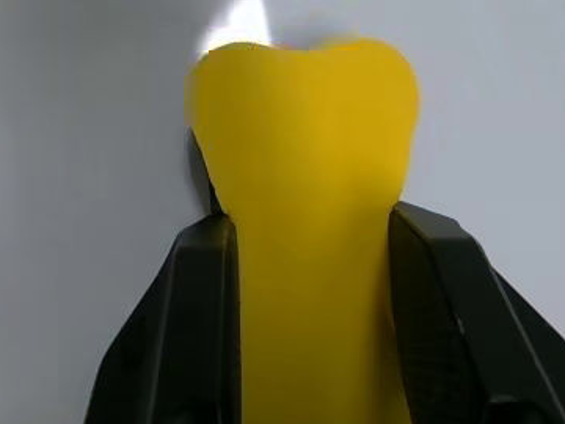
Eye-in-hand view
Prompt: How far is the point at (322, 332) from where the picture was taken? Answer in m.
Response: 0.095 m.

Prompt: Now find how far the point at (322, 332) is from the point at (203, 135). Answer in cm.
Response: approx 3.5 cm

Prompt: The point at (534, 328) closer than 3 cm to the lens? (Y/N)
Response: N.

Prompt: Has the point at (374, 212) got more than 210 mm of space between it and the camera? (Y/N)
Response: N.

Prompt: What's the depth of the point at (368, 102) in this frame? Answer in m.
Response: 0.102 m.

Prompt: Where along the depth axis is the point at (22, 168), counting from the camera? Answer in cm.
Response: Approximately 10.9 cm.

